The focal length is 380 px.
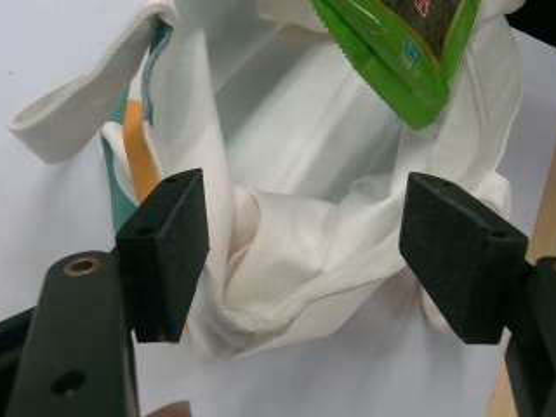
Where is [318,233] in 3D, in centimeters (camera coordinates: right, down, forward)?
(2.1, 1.3, 19.4)

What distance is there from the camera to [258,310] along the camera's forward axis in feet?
0.581

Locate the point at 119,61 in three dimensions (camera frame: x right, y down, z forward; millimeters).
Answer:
(-58, -53, 135)

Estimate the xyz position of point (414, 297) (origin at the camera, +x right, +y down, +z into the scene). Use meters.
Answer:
(0.083, 0.054, 0.227)

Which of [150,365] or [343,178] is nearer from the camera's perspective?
[150,365]

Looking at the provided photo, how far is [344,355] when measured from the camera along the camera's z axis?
0.671 feet

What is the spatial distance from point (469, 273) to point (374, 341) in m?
0.145

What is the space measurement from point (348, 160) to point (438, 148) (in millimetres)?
63

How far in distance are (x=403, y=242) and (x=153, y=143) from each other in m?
0.078

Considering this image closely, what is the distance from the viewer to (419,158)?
0.216 metres

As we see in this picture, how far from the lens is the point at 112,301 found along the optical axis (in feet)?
0.211

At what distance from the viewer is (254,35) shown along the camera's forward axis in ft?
0.904

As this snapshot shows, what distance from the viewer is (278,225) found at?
184 millimetres

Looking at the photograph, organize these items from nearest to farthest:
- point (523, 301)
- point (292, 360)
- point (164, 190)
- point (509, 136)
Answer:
point (523, 301) < point (164, 190) < point (292, 360) < point (509, 136)

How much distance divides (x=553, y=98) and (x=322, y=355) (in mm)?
328

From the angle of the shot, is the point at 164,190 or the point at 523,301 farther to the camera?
the point at 164,190

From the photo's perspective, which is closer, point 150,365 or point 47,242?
point 150,365

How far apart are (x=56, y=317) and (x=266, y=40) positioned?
263 millimetres

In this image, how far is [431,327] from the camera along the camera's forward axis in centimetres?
22.0

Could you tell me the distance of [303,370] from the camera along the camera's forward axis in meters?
0.197

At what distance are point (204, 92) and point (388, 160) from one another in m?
0.150

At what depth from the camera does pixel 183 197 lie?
9.3cm

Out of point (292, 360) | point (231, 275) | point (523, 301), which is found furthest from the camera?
point (292, 360)
